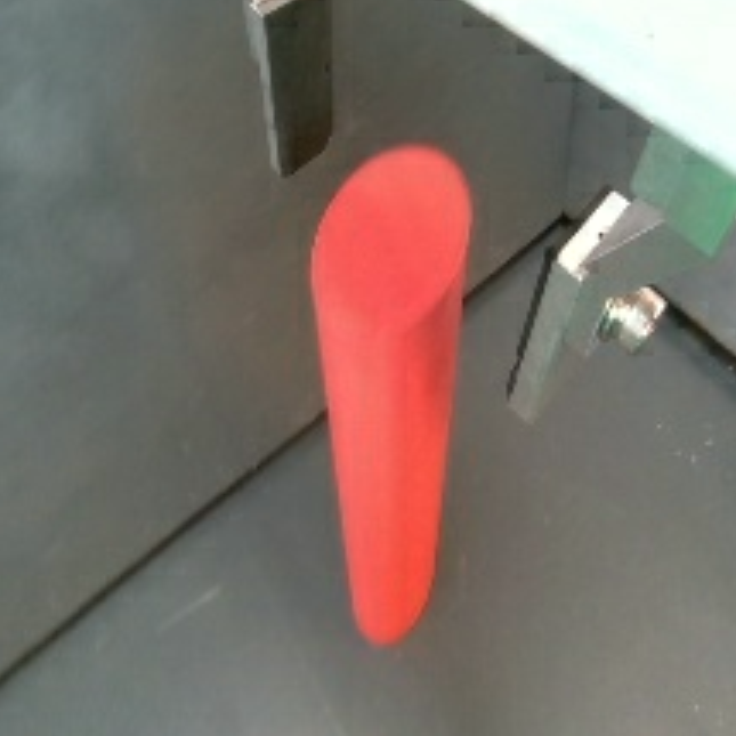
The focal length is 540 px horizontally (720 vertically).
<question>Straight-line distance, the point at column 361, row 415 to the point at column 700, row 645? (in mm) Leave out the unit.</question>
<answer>187</answer>
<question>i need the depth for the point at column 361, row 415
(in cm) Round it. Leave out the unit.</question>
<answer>13</answer>
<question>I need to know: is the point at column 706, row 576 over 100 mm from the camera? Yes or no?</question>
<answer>yes</answer>
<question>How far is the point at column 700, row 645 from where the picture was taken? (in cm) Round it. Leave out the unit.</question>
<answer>23</answer>
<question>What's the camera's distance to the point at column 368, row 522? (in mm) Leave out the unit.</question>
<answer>169</answer>
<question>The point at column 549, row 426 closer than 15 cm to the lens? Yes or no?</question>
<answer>no</answer>
